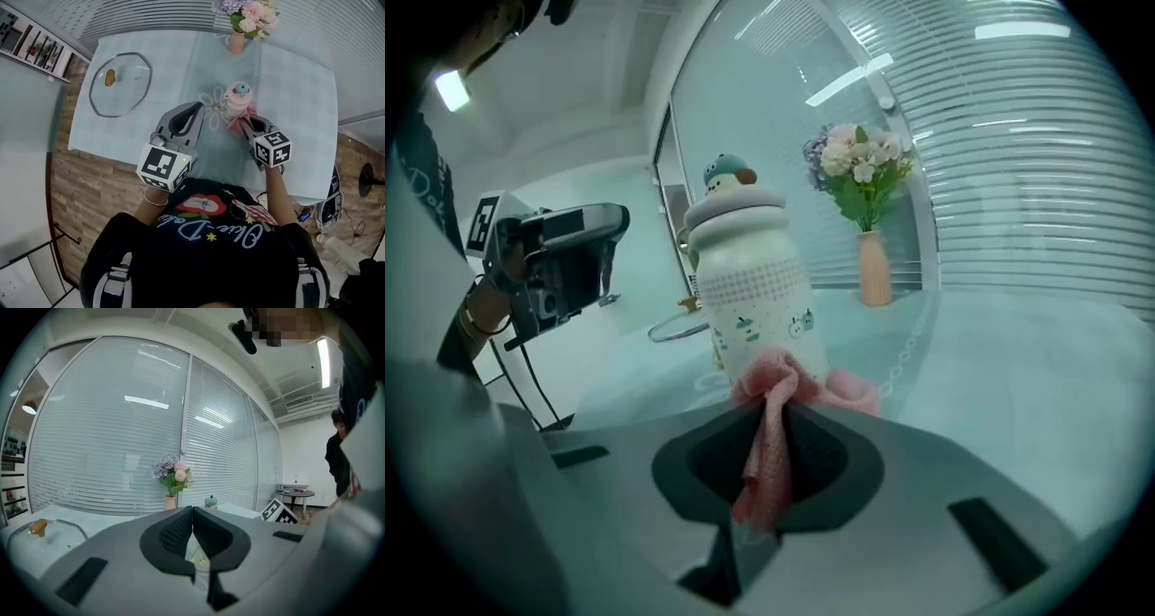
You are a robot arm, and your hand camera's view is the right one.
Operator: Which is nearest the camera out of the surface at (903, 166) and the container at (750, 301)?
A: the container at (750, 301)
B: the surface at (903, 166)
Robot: A: the container at (750, 301)
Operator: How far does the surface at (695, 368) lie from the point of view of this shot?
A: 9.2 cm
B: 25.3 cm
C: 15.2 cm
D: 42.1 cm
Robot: B: 25.3 cm
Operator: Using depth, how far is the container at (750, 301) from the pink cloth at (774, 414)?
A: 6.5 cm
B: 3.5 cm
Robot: A: 6.5 cm
